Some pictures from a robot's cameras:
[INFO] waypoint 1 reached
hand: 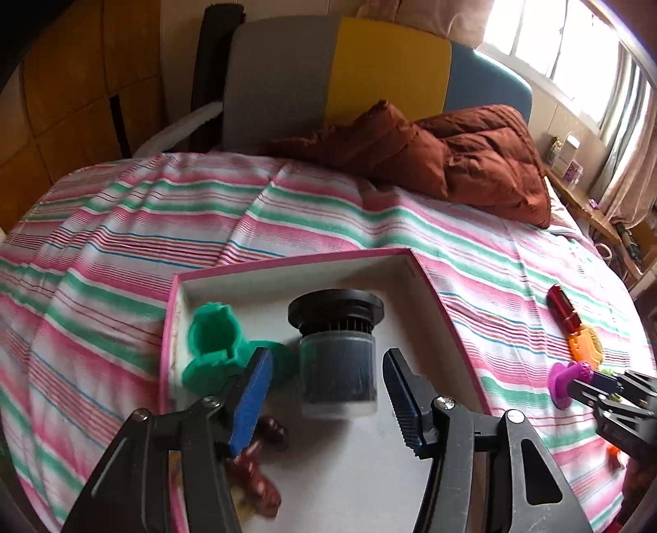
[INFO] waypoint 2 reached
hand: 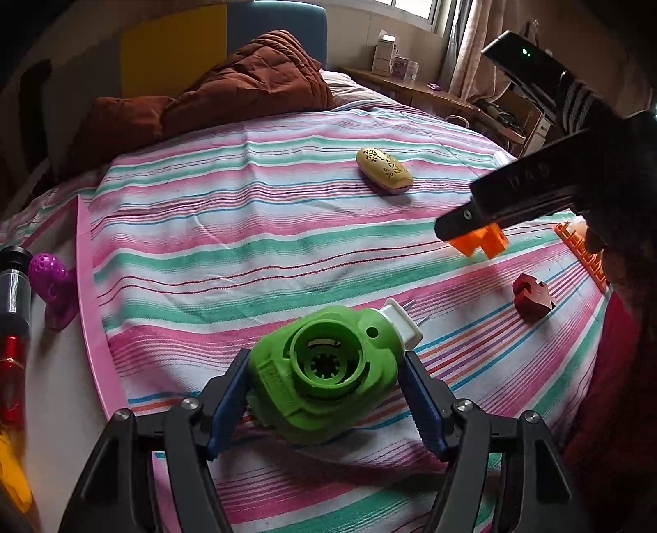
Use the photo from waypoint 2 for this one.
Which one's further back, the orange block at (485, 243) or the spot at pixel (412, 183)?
spot at pixel (412, 183)
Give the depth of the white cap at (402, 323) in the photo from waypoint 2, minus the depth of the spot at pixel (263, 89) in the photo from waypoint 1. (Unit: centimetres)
-52.2
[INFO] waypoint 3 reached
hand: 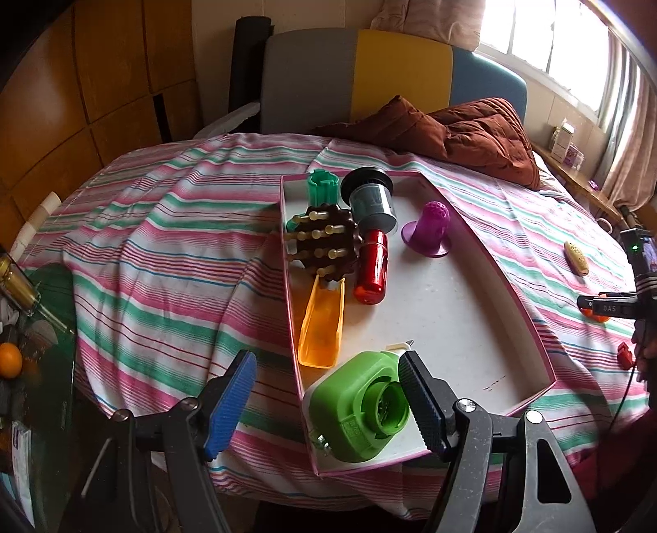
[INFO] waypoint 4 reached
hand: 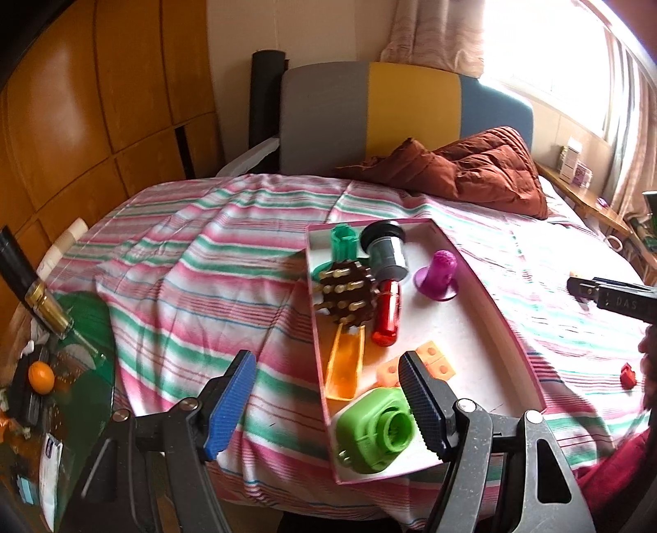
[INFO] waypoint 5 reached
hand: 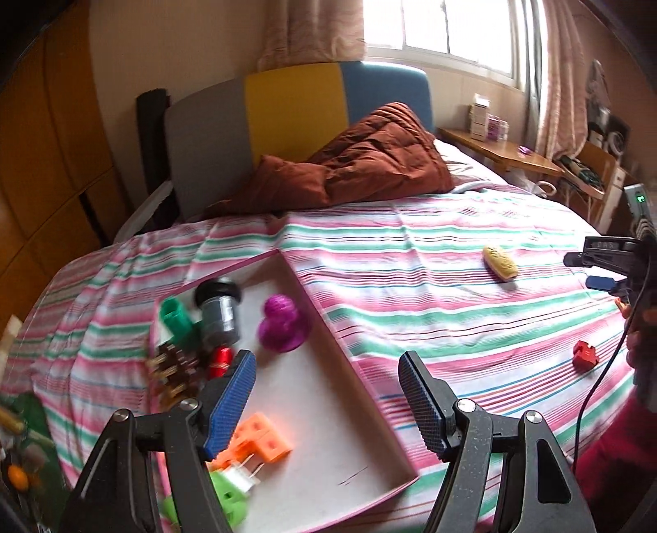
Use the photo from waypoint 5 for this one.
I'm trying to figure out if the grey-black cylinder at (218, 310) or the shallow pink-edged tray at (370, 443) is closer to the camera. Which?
shallow pink-edged tray
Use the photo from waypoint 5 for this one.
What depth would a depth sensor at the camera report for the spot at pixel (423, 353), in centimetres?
23.8
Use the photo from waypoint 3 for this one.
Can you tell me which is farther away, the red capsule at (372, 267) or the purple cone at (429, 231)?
purple cone
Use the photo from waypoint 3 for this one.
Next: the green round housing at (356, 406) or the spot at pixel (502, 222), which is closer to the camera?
green round housing at (356, 406)
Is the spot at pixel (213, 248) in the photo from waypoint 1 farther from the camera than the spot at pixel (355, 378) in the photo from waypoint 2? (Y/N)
Y
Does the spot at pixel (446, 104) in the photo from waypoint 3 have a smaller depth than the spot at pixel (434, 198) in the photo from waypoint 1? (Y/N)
N
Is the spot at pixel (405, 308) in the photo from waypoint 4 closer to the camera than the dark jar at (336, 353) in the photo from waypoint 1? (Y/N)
N
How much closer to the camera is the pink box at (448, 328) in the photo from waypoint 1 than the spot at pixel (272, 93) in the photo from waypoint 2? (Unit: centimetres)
15.2
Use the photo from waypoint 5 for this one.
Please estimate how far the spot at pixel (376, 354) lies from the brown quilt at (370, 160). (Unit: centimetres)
39.6
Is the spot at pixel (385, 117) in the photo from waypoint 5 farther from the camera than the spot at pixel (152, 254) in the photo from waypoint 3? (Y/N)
Y
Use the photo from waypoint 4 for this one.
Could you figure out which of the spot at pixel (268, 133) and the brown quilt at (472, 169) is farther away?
spot at pixel (268, 133)
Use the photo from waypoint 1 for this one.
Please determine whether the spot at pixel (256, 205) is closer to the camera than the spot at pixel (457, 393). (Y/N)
N
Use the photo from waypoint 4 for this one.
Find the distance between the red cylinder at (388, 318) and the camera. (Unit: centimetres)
22.8
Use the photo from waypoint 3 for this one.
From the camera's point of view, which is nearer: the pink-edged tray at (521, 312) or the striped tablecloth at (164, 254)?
pink-edged tray
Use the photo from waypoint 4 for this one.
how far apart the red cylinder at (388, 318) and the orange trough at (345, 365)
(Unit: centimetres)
6.1
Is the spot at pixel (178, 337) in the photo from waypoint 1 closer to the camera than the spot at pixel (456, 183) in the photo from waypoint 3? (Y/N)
Y
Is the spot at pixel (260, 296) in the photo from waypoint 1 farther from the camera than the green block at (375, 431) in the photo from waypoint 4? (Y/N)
Y
